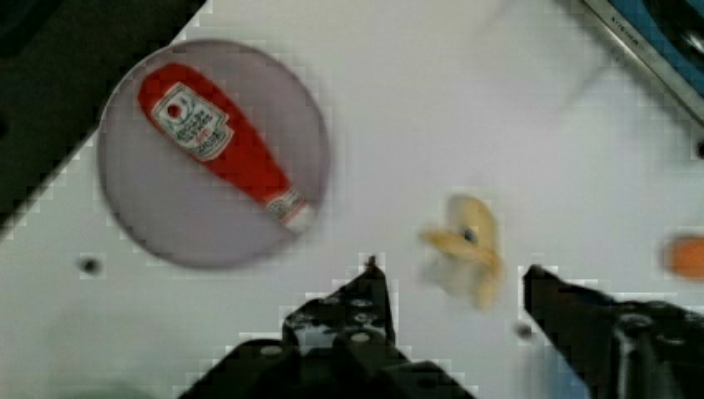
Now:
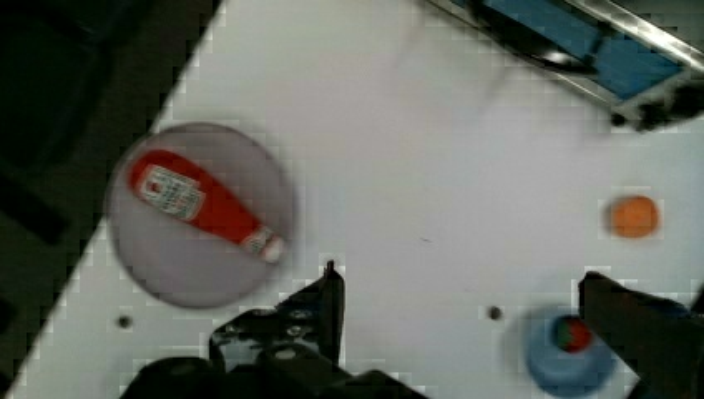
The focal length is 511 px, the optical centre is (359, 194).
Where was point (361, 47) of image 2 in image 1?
[314, 17]
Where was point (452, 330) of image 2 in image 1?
hidden
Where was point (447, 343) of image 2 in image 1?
hidden
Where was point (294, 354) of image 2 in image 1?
on the gripper
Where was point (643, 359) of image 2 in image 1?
on the gripper
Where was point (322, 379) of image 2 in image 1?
on the gripper
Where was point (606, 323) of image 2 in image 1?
on the gripper
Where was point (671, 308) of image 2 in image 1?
on the gripper
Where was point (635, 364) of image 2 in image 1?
on the gripper
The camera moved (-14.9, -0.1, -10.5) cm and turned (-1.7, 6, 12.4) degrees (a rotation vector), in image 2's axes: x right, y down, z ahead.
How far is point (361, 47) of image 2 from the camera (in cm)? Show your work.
Same point in image 1: (314, 17)
Lens distortion: small
Corrected for the turn = (314, 17) rotated by (1.7, -6, -12.4) degrees = (219, 17)
Shift in x = 219 - 361 = -142 px
Pixels from centre = 219 - 359 = -140 px
Depth = (focal length * move right - pixels from centre * move ahead) / shift = (511 * (-14.9) - (-140) * (-10.5)) / (-142) = (-7613.9 - 1470) / (-142) = -9083.9 / (-142) = 64.0 cm
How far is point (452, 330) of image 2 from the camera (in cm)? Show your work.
Same point in image 1: hidden, so can't triangulate
Depth ≈ 64.4 cm
